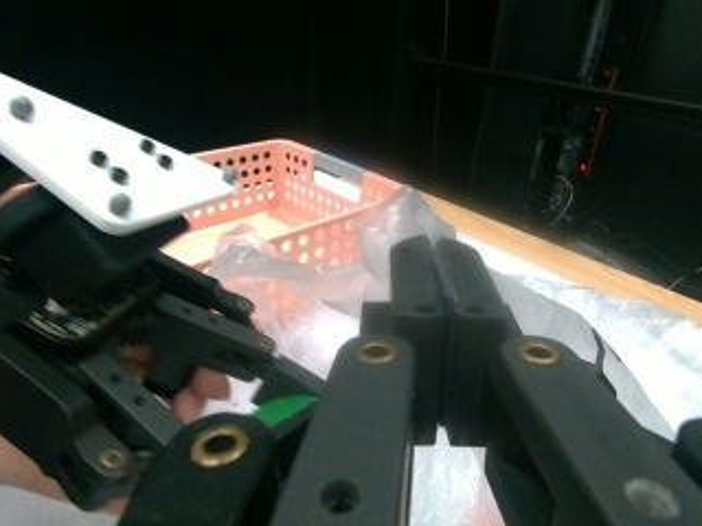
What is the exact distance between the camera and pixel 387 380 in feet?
0.22

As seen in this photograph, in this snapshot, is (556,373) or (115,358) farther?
(115,358)

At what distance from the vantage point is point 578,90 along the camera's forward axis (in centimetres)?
101.8

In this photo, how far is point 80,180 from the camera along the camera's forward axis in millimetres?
127

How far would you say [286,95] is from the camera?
1.49 m

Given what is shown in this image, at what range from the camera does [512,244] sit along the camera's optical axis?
1.724ft

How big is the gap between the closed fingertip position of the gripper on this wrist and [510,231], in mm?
484

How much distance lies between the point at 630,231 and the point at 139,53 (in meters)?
1.78

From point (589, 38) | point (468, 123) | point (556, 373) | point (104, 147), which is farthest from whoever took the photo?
point (589, 38)

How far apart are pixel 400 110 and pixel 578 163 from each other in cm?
91.1

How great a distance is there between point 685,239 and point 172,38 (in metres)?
1.73

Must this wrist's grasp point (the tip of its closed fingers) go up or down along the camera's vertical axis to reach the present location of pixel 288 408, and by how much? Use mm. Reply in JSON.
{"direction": "down", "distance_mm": 50}

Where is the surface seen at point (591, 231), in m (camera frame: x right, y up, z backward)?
(1.019, 0.135, -1.936)

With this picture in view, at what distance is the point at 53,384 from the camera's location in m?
0.14

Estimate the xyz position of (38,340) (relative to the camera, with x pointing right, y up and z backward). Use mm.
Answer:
(-93, -23, -150)

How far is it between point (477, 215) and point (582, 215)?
1.63 meters

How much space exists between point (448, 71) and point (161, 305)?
130.1 centimetres

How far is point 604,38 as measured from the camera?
1775 mm

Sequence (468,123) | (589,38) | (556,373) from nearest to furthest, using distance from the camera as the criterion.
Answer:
(556,373) → (468,123) → (589,38)

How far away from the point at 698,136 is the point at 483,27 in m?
0.84

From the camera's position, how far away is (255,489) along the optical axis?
0.05 meters

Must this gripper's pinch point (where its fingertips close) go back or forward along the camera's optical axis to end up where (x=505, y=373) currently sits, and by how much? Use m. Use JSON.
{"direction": "back", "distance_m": 0.043}

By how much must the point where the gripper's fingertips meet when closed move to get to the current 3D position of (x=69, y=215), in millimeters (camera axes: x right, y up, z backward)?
(-96, 19, -26)

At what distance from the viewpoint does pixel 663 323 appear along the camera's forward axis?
31.5 cm

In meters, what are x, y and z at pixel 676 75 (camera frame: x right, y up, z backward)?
(1.197, 0.691, -1.642)

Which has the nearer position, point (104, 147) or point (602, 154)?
point (104, 147)

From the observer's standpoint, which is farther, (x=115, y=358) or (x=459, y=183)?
(x=459, y=183)
